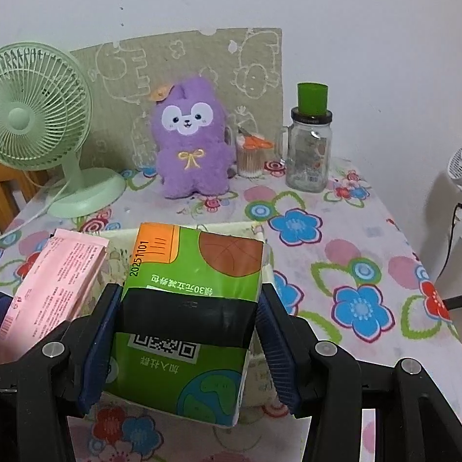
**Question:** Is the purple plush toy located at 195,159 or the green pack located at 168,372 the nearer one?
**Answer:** the green pack

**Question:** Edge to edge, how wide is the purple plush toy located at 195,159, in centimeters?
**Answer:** about 12.2 cm

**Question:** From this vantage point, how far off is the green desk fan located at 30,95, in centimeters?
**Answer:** about 36.3 cm

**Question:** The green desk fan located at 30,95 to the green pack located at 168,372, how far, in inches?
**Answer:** about 16.4 in

